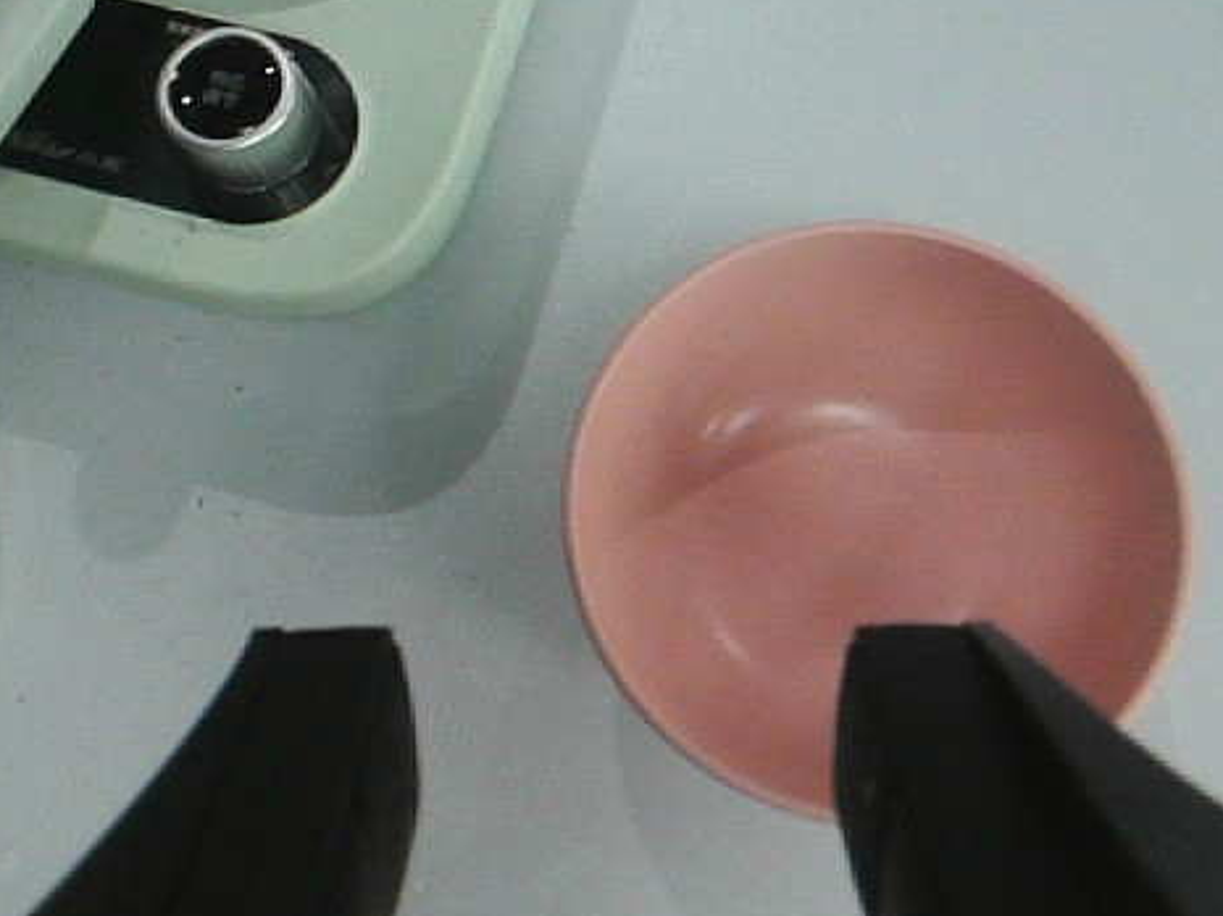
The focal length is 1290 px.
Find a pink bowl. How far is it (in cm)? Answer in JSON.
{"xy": [861, 422], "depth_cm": 33.9}
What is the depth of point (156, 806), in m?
0.087
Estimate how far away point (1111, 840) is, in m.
0.079
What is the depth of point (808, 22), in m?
0.385
